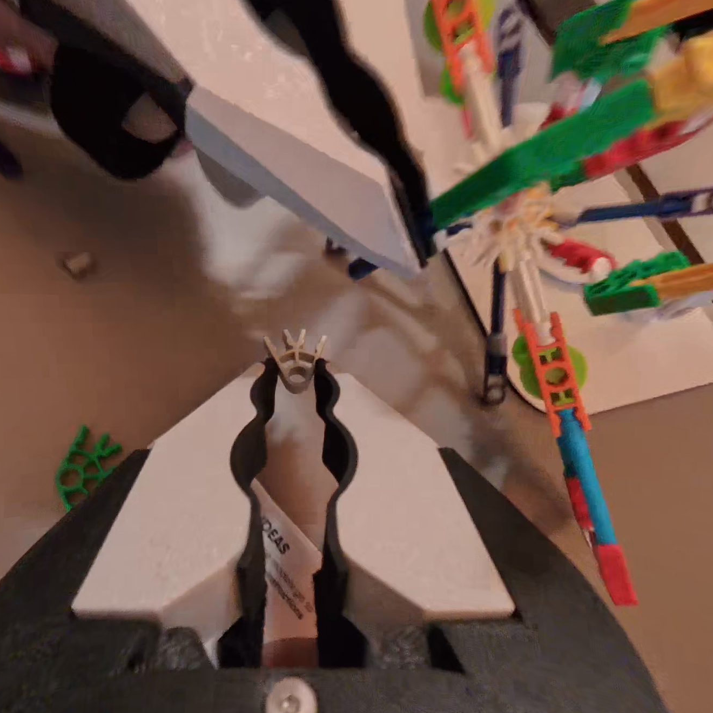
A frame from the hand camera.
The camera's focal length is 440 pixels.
Which is nearer to the camera, would you say: the spot at (133, 72) or the spot at (78, 427)?
[1] the spot at (78, 427)
[2] the spot at (133, 72)
Answer: [2]
Estimate the camera's range to the spot at (331, 638).
[1] 298 mm
[2] 138 mm
Answer: [2]
What depth would a depth sensor at the camera report for the spot at (655, 109)?
[1] 80 mm
[2] 161 mm
Answer: [1]
Relative to the spot at (449, 559), how far back does the spot at (95, 170) sit?
[1] 131 mm
[2] 201 mm
[3] 309 mm
Answer: [1]
how far away is the spot at (169, 43) from the camera in this shot
[1] 88 mm
[2] 186 mm
[3] 393 mm
Answer: [1]
